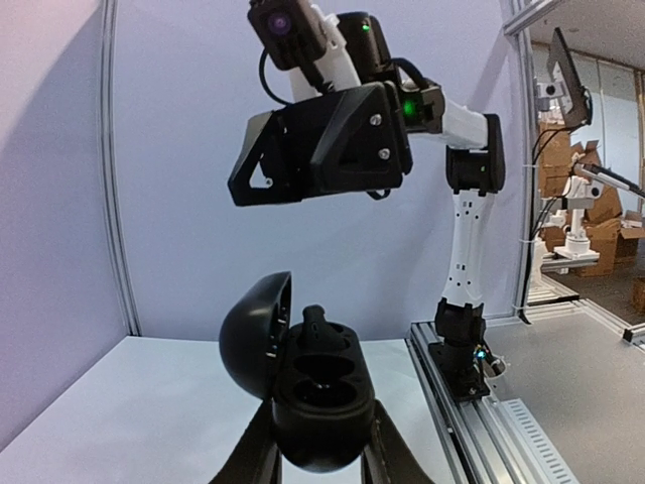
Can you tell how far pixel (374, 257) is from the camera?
Around 77.5 cm.
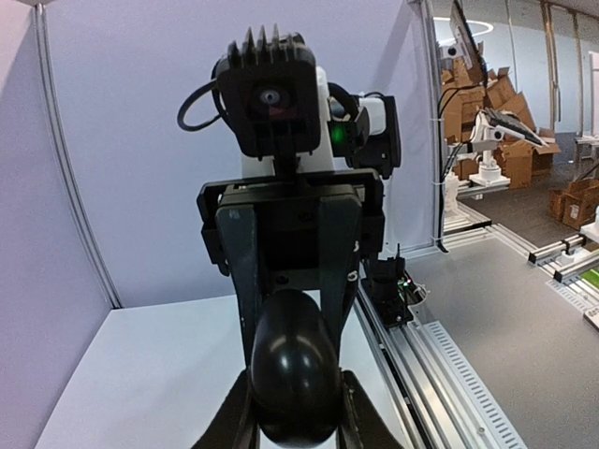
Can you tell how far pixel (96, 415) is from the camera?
Around 47.2 cm.
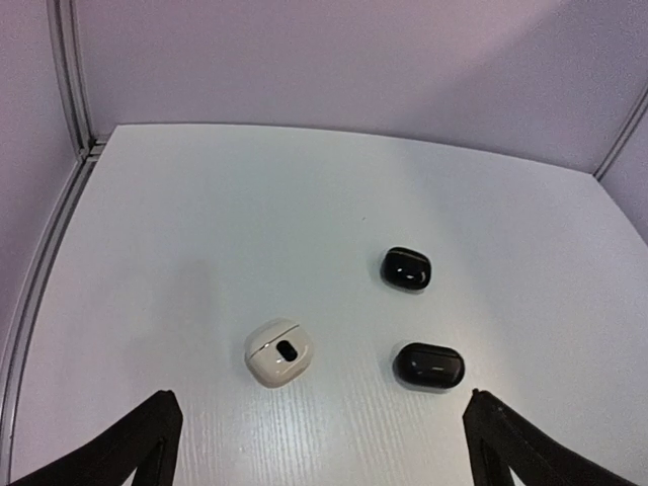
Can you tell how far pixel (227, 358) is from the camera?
Around 27.5 cm.
